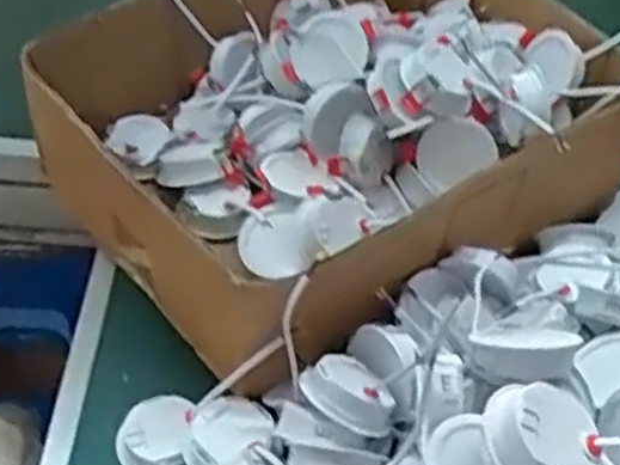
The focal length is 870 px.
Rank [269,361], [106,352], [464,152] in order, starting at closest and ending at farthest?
[269,361] → [106,352] → [464,152]

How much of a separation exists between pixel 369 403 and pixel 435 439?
8.9 cm

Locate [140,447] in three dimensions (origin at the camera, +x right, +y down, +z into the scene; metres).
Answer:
(-0.127, 0.161, 0.643)

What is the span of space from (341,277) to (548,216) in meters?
0.262

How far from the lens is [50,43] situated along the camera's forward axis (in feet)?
2.669

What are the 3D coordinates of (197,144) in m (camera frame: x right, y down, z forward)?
(-0.104, -0.081, 0.830)

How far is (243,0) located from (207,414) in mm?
432

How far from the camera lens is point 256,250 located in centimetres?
75.8

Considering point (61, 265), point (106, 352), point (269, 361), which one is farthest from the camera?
point (61, 265)

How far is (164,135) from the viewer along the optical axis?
864 millimetres

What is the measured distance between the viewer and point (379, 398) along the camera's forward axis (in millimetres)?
592

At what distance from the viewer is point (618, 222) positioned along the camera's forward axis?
81.8 cm

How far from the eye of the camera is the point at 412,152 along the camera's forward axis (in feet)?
2.638

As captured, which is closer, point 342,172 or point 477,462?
point 477,462

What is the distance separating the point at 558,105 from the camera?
0.826 meters

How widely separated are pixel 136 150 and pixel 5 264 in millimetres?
342

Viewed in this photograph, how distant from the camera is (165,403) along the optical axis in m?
0.671

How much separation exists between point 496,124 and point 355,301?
25.6cm

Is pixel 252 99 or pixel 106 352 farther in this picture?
pixel 252 99

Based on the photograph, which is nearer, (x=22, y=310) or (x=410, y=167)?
(x=410, y=167)

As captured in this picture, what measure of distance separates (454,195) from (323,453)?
22.4cm

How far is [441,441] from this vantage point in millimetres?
509

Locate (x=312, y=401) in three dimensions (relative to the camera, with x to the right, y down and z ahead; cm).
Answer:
(0.2, 11.9, 61.0)
